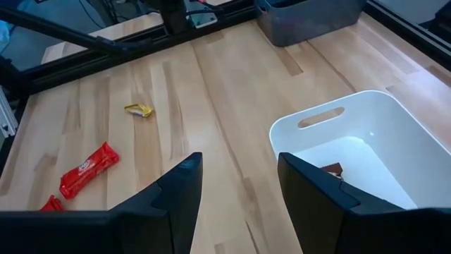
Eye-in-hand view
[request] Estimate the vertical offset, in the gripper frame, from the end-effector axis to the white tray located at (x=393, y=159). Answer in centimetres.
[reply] down 7.0 cm
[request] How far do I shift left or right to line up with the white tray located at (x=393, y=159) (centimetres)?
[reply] right 18.2 cm
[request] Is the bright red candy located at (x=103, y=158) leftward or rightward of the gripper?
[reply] left
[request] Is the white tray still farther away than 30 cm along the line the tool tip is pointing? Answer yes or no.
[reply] no
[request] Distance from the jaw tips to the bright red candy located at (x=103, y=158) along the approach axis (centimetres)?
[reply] 20.9 cm
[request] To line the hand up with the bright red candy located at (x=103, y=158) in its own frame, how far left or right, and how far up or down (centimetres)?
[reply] left 19.2 cm, down 10.9 cm
